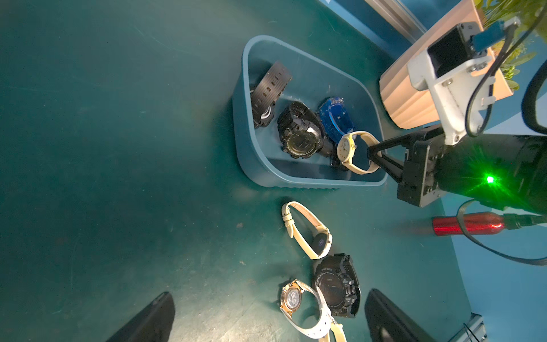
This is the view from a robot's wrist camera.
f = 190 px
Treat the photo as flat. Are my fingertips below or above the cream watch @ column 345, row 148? below
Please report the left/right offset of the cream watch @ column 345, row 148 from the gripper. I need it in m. 0.102 metres right
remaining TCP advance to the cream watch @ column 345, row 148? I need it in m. about 0.188 metres
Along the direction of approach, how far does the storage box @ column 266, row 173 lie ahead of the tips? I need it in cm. about 11.0 centimetres
